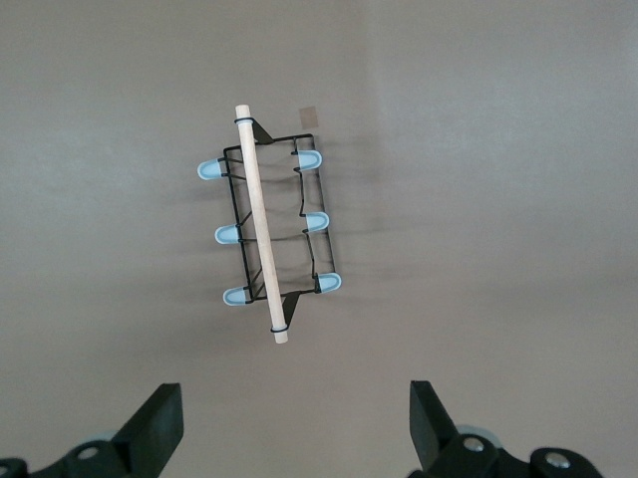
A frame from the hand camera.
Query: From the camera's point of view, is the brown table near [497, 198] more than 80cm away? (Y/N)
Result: N
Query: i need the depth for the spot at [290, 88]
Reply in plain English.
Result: The range from the camera to the spot at [290, 88] is 54.7cm.
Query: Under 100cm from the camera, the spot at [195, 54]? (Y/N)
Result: Y
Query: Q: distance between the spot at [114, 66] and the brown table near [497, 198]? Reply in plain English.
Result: Between the spot at [114, 66] and the brown table near [497, 198], the distance is 58.5cm.
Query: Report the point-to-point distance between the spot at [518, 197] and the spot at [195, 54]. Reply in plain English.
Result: distance from the spot at [518, 197] to the spot at [195, 54] is roughly 50.8cm
